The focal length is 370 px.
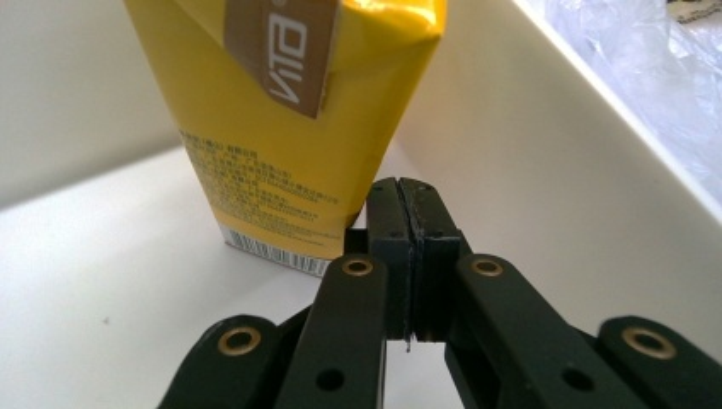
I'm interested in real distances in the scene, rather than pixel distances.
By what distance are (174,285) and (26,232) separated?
0.178ft

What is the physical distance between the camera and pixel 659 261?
0.088 m

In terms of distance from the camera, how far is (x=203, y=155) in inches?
3.38

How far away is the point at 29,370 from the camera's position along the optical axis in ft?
0.370

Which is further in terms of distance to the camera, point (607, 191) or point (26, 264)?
point (26, 264)

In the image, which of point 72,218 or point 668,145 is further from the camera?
point 668,145

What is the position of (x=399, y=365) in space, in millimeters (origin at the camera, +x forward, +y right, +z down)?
(131, 14, 57)

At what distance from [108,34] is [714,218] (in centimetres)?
15.4

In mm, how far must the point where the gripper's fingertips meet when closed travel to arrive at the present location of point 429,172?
49

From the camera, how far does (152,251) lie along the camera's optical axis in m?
0.131

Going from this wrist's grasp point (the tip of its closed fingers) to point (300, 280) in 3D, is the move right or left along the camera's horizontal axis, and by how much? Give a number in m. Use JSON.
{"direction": "left", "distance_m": 0.032}

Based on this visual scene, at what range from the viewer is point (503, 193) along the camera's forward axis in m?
0.124

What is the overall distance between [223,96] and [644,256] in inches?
4.08

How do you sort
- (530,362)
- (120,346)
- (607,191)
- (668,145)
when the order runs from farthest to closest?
(668,145) > (120,346) > (607,191) > (530,362)

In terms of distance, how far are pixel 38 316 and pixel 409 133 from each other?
14.5 cm

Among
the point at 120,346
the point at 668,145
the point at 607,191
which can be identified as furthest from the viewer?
the point at 668,145

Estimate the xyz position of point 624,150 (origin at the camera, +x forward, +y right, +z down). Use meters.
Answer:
(0.086, 0.061, -0.013)

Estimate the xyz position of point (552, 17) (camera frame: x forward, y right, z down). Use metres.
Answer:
(0.172, 0.089, -0.087)

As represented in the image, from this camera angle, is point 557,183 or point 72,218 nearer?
point 557,183

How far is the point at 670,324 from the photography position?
92 millimetres

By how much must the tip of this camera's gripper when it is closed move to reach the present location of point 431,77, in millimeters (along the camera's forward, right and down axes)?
(17, 15, -46)

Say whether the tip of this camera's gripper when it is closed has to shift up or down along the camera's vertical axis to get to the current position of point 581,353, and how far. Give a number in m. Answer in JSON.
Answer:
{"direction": "down", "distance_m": 0.019}

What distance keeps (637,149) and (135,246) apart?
0.154 meters

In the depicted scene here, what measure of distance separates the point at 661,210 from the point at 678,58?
98mm

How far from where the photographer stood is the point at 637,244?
9.1 centimetres

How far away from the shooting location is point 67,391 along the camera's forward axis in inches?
4.42

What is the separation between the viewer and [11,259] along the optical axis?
123 millimetres
